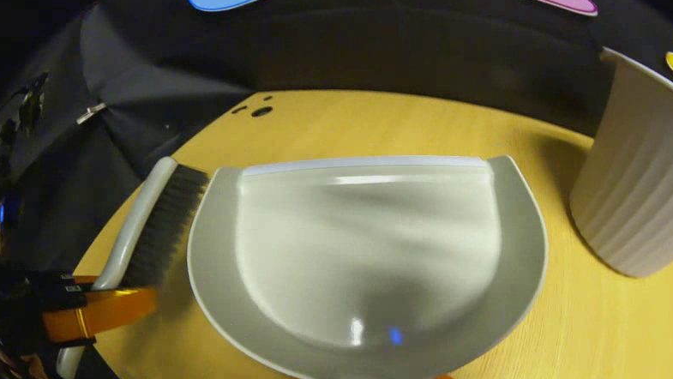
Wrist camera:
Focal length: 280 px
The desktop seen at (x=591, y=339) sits 13 cm from the camera.
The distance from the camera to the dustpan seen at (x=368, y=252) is 17 cm.
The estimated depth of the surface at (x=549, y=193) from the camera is 27 cm.
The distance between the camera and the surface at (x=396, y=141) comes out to 38 cm.
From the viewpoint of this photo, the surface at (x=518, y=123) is 39 cm away.
